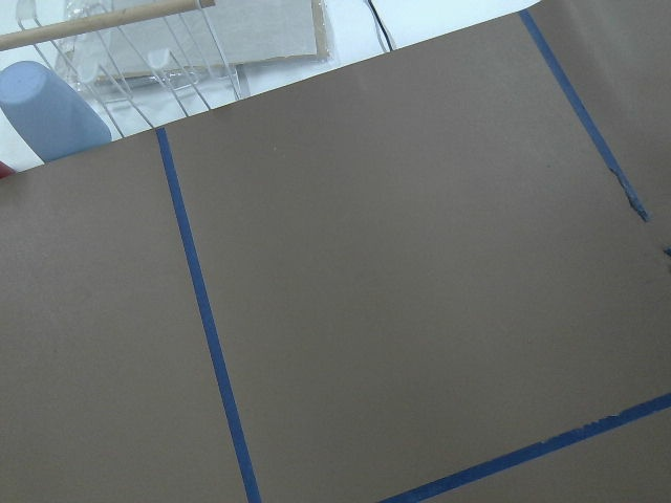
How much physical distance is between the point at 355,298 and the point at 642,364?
0.807ft

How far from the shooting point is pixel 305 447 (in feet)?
1.32

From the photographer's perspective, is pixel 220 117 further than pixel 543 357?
Yes

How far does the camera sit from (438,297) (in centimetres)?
43.3

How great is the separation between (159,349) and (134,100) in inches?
13.92

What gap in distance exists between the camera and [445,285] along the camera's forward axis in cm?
43.6

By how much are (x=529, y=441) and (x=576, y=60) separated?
1.234 ft

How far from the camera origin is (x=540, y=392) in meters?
0.41

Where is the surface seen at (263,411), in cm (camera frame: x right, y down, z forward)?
(-6.1, 13.3, 41.2)

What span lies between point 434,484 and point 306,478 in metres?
0.10

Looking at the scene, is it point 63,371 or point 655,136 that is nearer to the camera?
point 63,371

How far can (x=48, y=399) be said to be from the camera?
1.392 ft

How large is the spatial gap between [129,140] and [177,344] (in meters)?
0.22

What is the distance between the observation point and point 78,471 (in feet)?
1.33

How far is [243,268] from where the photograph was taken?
45.2cm

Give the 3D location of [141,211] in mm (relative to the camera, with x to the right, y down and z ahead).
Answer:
(-190, -42, 475)

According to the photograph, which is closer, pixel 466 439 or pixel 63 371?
pixel 466 439

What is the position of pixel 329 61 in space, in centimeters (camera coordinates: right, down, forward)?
(-0.8, -24.9, 62.8)

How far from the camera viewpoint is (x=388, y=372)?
0.42 metres

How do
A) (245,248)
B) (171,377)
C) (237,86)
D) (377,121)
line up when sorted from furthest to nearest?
(237,86)
(377,121)
(245,248)
(171,377)

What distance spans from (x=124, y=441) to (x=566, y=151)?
1.571 feet

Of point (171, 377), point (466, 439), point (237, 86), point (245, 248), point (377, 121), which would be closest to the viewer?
point (466, 439)

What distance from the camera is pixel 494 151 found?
1.549 ft
